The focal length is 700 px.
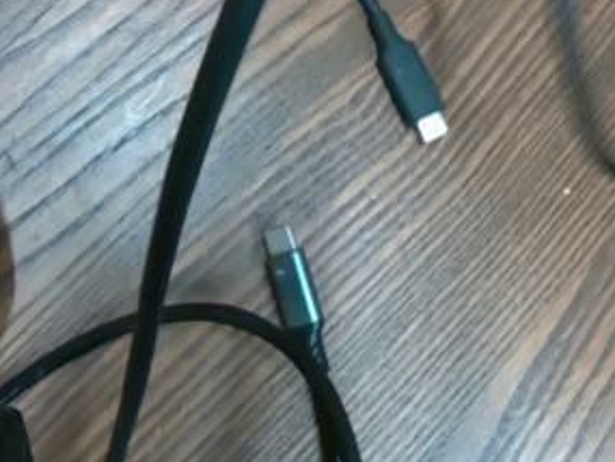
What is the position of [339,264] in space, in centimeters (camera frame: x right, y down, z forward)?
(1.0, 1.0, 20.4)

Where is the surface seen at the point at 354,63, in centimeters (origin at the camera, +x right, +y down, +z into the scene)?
(1.4, -5.0, 20.6)

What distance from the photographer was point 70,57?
194 millimetres

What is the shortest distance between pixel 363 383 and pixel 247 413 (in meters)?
0.034

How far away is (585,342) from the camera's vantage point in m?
0.216

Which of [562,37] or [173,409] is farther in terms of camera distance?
[562,37]

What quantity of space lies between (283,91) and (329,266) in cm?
5.2

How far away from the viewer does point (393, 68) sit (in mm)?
205

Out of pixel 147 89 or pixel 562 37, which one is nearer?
pixel 147 89

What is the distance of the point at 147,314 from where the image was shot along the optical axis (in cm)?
19.4

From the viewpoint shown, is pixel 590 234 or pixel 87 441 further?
pixel 590 234

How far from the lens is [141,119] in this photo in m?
0.196

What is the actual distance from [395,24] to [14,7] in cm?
10.6

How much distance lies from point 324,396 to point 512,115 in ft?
0.337

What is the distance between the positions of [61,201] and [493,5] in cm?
14.0

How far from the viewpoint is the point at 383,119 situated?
0.207 meters

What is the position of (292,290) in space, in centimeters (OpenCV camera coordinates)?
(-0.4, 1.6, 19.6)

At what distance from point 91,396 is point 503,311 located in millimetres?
120

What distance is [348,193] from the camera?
205 mm

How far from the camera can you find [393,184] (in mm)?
207

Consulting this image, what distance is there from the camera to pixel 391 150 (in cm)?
20.7
